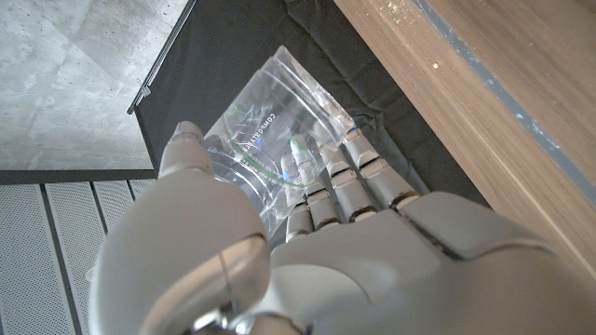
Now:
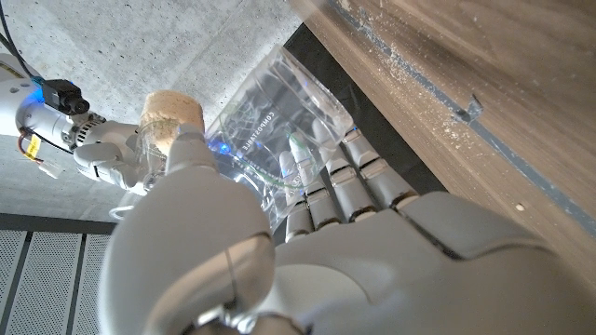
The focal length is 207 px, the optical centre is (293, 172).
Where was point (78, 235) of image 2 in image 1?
[35, 186]
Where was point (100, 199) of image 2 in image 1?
[46, 145]
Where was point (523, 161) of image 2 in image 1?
[436, 15]
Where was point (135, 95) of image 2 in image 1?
[48, 5]
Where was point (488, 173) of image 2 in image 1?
[418, 42]
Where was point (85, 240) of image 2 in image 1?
[45, 191]
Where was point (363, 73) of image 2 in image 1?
out of view
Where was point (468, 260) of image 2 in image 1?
on the gripper
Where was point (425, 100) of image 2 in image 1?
out of view
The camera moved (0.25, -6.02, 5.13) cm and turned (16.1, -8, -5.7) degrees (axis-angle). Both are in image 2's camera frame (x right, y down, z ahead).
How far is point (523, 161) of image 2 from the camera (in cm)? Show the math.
Same point in image 1: (436, 15)
Lens distortion: small, but non-square pixels can throw off triangulation
Depth by eye ≈ 16.1 cm
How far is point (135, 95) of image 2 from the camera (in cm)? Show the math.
Same point in image 1: (48, 5)
Lens distortion: small, but non-square pixels can throw off triangulation
Depth by eye ≈ 84.1 cm
